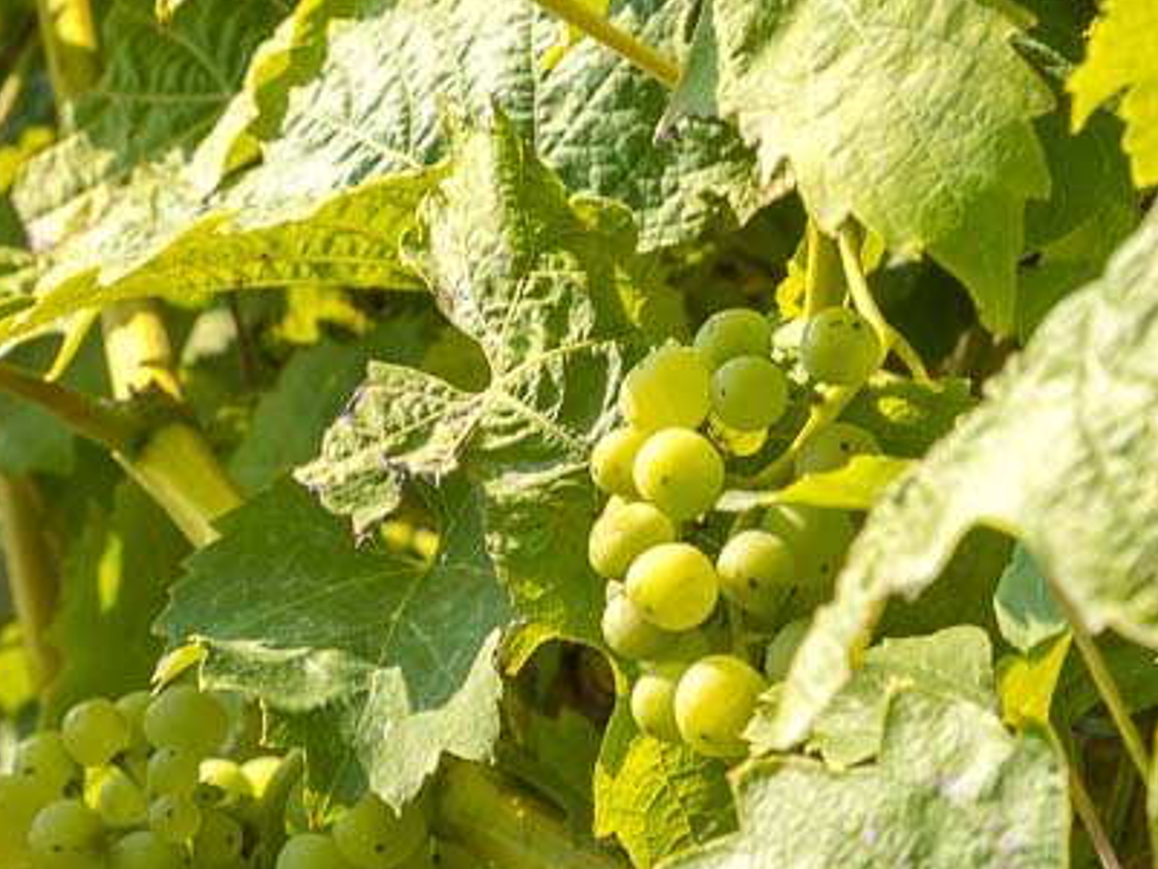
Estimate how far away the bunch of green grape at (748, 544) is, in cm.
75.3
